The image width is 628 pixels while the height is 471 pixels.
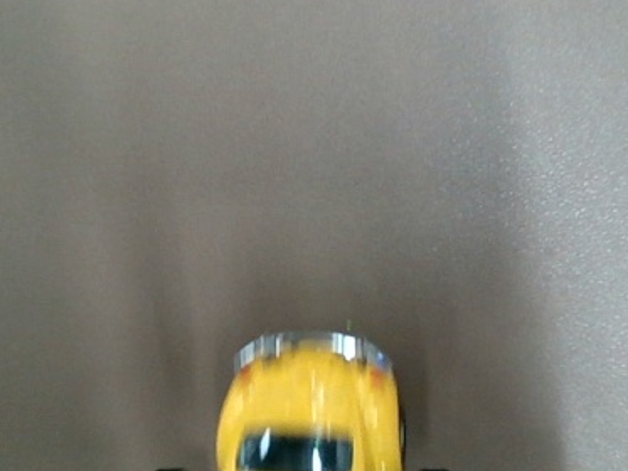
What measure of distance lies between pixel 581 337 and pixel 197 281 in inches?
3.96

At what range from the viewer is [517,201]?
6.37 inches

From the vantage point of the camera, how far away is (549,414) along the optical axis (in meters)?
0.159

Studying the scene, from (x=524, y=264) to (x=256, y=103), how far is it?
0.267ft

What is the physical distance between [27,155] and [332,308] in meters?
0.097

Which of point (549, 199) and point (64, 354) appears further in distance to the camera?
point (64, 354)

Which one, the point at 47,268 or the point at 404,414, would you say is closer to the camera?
the point at 404,414

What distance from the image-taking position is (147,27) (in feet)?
0.596

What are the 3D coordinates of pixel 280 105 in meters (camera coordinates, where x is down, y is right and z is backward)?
(-0.034, -0.009, -0.174)

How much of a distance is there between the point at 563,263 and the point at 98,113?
0.131 m

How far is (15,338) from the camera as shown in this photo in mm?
189

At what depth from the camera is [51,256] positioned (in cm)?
18.7

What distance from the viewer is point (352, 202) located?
0.558 ft

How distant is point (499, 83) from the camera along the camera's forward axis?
16.3 cm

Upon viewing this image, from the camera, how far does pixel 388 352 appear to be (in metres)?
0.167

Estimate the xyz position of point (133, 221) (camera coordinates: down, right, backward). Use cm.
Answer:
(-0.4, -4.9, -18.2)

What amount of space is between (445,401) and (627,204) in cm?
6.7

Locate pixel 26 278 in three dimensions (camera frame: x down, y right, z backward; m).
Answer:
(0.012, -0.082, -0.188)

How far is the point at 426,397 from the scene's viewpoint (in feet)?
0.542

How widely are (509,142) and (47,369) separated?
0.462ft

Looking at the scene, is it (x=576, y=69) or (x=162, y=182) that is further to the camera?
(x=162, y=182)
